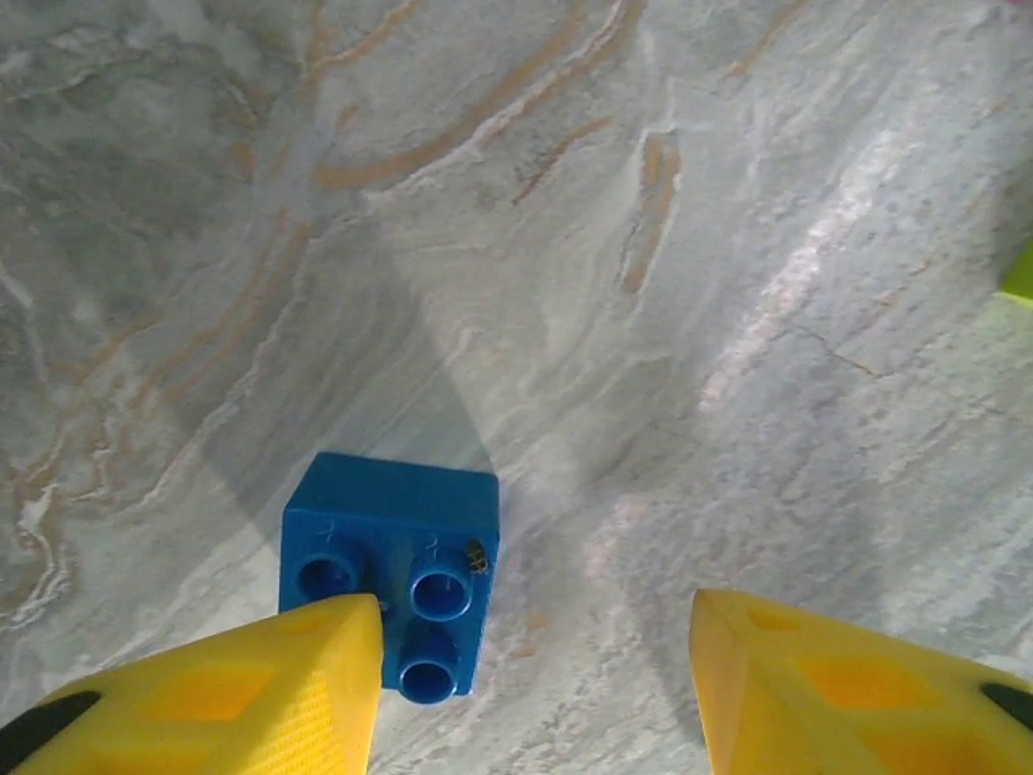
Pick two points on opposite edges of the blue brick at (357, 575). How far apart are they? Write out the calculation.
True size ≈ 3.2 cm
Endpoints: (279, 565), (489, 593)
Size in pixels = √((489 - 279)² + (593 - 565)²) = 212 px
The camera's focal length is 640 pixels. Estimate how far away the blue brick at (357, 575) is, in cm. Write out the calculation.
Distance = focal length · true size / size in pixels = 640 · 3.2 / 212 = 9.7 cm
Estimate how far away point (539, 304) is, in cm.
10.1
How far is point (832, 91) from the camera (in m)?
0.09
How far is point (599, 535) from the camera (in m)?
0.12
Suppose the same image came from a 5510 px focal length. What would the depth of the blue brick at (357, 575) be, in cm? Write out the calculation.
Distance = focal length · true size / size in pixels = 5510 · 3.2 / 212 = 83.2 cm
